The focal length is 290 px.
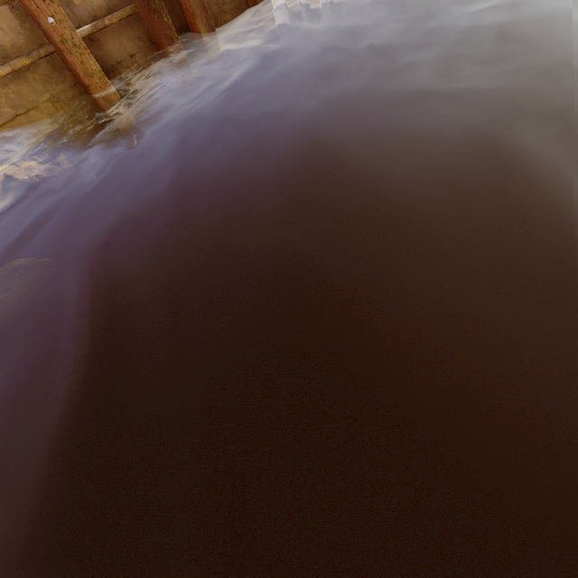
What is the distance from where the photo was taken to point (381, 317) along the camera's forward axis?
2.15m

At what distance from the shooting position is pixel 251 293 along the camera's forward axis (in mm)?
2656

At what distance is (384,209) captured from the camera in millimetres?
2850

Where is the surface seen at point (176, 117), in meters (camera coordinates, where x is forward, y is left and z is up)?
(6.42, 2.50, 3.80)

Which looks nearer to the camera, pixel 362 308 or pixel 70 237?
pixel 362 308

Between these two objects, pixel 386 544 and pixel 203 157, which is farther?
pixel 203 157

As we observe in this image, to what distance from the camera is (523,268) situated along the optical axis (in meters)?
2.08

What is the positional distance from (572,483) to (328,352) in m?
1.36

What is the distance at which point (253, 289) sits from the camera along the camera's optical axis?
8.79 ft

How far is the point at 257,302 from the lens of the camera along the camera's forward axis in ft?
8.41

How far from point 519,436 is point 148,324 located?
2886mm

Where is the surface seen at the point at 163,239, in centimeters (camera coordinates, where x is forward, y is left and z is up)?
(360, 157, 61)

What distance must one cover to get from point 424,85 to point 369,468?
4936 millimetres

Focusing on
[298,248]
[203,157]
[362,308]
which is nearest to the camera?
[362,308]

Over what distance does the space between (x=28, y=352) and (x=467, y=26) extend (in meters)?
7.98

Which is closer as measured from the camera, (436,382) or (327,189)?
(436,382)

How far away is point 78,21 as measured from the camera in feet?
16.6

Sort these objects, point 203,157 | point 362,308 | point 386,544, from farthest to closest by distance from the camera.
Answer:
1. point 203,157
2. point 362,308
3. point 386,544

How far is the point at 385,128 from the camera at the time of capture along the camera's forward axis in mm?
3750

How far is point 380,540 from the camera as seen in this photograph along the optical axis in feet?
4.69

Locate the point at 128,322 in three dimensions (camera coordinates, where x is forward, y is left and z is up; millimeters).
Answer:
(2863, 1588, -336)

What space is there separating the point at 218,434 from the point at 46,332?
7.54 ft

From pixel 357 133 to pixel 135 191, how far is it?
11.6ft
